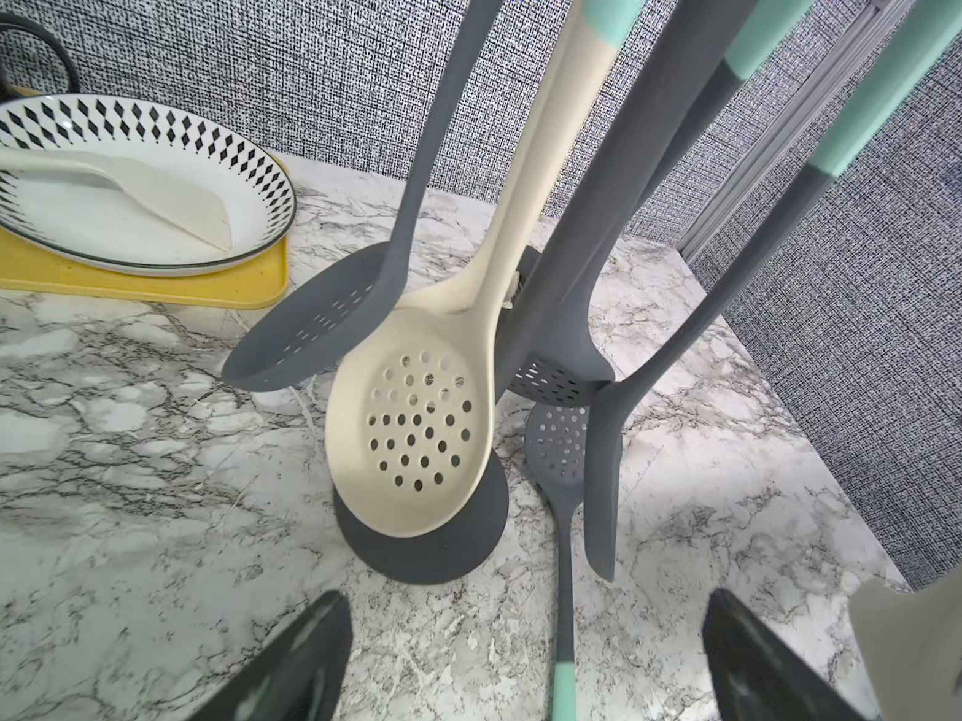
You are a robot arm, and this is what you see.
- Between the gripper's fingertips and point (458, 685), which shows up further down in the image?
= Point (458, 685)
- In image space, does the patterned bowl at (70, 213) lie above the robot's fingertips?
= Yep
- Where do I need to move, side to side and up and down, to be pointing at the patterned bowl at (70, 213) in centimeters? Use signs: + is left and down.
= +33.0, -5.1
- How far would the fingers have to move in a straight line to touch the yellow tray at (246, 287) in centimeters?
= 36.4
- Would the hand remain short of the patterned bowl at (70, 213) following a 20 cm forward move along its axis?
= Yep
